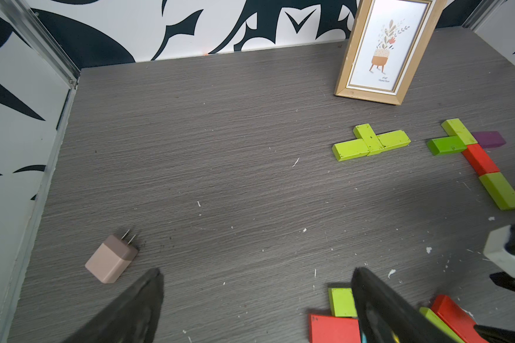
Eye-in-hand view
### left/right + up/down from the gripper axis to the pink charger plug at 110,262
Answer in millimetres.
190 mm left, then 132 mm down

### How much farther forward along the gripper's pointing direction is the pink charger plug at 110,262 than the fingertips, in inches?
approximately 4.6 in

